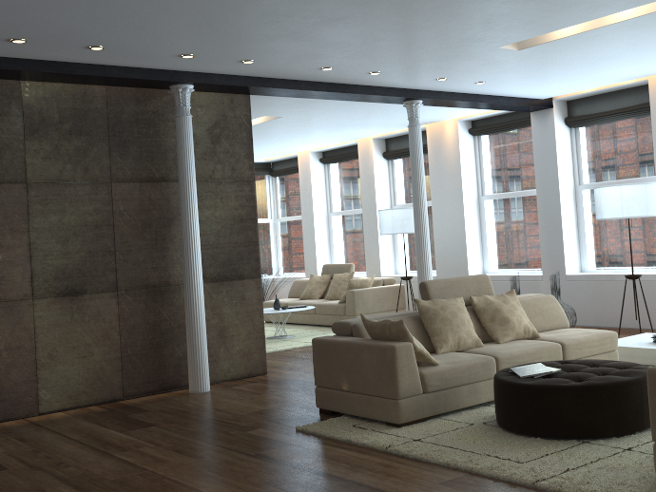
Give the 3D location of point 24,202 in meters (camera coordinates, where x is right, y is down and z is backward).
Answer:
(-2.62, -0.38, -7.41)

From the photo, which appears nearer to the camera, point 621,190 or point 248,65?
point 248,65

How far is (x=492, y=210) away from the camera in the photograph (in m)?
12.4

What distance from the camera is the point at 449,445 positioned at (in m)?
5.22

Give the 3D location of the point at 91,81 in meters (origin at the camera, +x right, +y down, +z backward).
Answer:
(-2.10, -1.47, -7.58)

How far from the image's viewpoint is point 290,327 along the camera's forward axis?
13.3 m

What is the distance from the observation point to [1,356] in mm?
7265

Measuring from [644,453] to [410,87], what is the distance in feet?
18.4

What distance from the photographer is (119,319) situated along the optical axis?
25.8 ft

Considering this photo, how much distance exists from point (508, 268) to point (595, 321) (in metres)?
1.88

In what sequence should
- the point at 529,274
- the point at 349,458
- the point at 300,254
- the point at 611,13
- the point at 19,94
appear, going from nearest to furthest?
the point at 349,458
the point at 611,13
the point at 19,94
the point at 529,274
the point at 300,254

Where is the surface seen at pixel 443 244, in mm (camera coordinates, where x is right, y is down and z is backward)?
(1768, -22, -12832)

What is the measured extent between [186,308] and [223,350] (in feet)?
2.36

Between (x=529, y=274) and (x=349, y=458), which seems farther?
(x=529, y=274)

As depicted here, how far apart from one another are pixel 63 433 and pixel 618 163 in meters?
7.45

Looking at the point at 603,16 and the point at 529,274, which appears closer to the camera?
the point at 603,16

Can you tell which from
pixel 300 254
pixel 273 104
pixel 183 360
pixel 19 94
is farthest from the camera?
pixel 300 254

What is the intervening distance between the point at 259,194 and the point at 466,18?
10959 millimetres

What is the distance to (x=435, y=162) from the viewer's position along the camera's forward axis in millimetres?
12861

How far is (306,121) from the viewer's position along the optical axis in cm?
1157

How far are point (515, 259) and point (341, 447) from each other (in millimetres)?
7218

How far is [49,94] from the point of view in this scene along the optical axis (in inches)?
298

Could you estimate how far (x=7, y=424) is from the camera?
7.18m
